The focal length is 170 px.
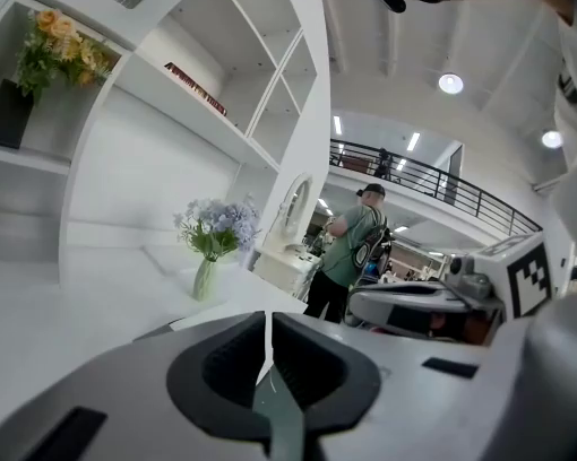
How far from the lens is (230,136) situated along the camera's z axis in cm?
51.7

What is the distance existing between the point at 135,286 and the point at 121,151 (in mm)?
417

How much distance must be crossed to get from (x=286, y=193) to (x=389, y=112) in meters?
4.767

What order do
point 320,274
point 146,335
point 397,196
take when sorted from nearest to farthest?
1. point 146,335
2. point 320,274
3. point 397,196

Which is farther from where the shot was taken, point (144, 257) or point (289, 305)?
point (289, 305)

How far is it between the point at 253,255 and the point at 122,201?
3.573 feet

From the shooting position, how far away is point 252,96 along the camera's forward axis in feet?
1.695

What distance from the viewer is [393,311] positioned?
0.418ft

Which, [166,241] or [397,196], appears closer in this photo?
[166,241]

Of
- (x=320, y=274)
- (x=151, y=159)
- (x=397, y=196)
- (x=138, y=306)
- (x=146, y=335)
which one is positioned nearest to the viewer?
(x=146, y=335)

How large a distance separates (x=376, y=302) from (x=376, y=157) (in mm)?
5096

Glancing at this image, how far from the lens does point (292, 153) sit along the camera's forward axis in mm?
1383

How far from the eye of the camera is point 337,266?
1.445 metres

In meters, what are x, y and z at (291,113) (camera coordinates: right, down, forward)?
(0.026, -0.598, 0.775)

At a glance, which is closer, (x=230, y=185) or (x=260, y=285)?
(x=260, y=285)

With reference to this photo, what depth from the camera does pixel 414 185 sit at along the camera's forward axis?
4.017 metres

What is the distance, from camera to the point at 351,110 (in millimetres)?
4243

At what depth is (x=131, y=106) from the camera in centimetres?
32.4

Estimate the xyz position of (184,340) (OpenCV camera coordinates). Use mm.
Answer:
(-43, 48, 58)

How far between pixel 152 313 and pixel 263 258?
111.2cm

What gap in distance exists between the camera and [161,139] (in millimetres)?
464

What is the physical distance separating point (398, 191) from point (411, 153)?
1.870m

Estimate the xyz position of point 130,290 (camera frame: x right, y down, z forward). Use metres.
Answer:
(-0.392, 0.156, 0.312)
